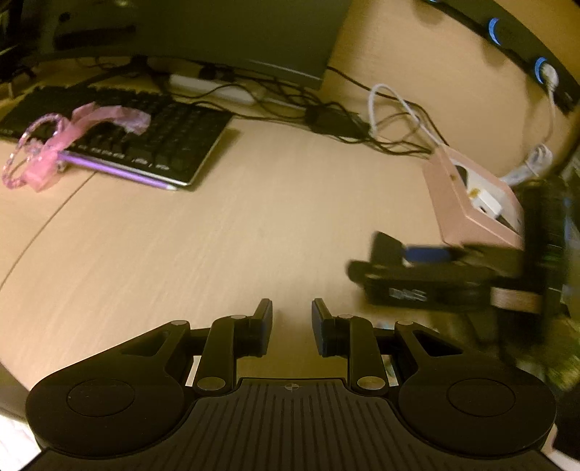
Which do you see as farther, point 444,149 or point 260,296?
point 444,149

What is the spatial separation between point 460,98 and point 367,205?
0.331 m

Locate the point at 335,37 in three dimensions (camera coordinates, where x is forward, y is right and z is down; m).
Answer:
(0.274, 0.055, -0.260)

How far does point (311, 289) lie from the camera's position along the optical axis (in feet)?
0.760

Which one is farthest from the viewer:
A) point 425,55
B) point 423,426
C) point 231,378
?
point 425,55

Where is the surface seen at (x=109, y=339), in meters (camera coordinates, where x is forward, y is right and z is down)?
(0.155, -0.134, 0.074)

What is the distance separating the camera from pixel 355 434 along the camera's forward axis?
0.142ft

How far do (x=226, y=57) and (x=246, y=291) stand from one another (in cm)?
31.7

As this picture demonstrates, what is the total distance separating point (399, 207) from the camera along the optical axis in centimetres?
35.0

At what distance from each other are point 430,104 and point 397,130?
92 mm

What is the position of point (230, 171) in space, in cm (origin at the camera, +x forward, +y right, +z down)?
(30.5, -7.3, -7.9)

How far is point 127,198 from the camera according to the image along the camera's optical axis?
0.784ft

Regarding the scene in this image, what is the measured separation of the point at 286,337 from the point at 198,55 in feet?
1.251

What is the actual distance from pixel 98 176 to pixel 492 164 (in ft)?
2.327

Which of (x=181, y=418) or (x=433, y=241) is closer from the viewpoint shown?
(x=181, y=418)

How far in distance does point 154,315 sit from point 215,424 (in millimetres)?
160

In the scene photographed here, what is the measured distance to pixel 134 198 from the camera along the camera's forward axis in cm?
24.2

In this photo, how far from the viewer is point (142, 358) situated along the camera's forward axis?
0.064m

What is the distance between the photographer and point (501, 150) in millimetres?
434

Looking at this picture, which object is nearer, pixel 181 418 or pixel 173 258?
pixel 181 418

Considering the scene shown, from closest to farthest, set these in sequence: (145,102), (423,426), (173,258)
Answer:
(423,426), (173,258), (145,102)

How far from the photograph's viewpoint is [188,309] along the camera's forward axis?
7.52 inches

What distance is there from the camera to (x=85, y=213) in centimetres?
21.2
